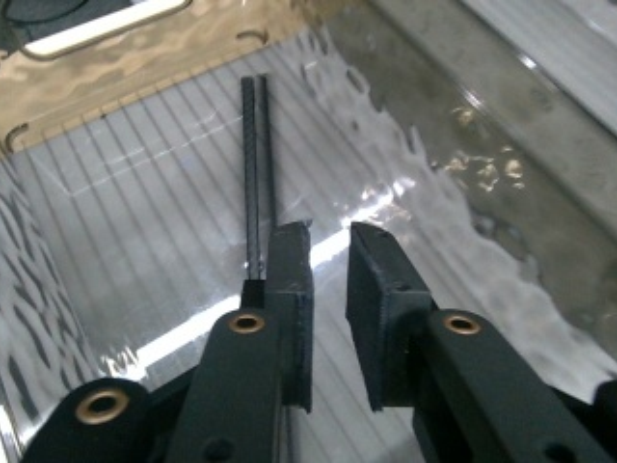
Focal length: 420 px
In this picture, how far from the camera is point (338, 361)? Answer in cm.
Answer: 17.2cm
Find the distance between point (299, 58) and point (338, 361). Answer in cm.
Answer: 16.1cm
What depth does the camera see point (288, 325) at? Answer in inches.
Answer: 3.1in
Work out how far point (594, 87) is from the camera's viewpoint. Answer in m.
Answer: 0.243m
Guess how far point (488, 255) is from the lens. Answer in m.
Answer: 0.168m
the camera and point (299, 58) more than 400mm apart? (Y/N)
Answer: N
